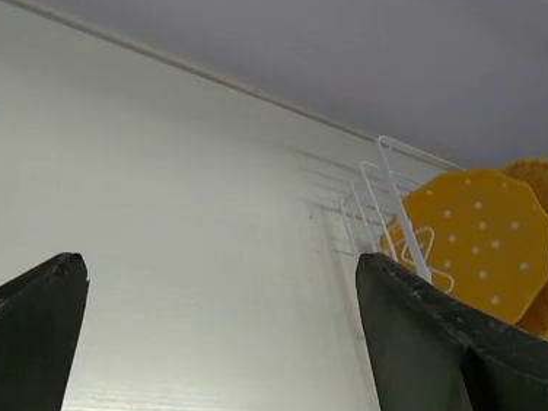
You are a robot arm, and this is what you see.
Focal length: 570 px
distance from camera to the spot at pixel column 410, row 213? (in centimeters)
approx. 66.0 centimeters
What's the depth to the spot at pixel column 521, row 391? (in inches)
approx. 2.6 inches
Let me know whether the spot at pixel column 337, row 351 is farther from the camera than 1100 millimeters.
no
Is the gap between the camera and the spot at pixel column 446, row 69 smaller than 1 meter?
yes
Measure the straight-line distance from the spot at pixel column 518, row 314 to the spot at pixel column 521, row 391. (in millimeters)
approx. 540 millimeters
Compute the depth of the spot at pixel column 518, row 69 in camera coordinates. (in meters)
approx. 0.875 meters
